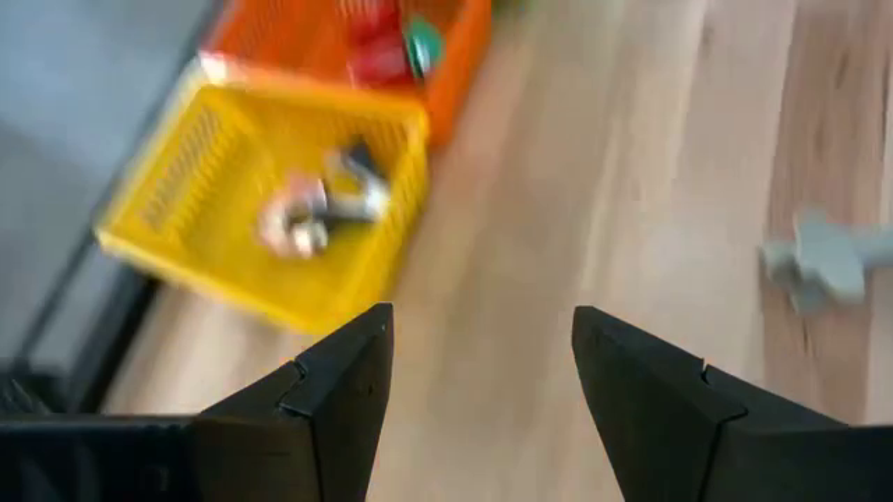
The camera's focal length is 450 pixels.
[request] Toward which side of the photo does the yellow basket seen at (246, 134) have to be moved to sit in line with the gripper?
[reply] right
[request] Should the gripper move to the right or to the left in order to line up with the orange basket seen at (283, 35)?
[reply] left
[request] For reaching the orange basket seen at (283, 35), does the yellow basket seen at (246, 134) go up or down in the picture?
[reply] up
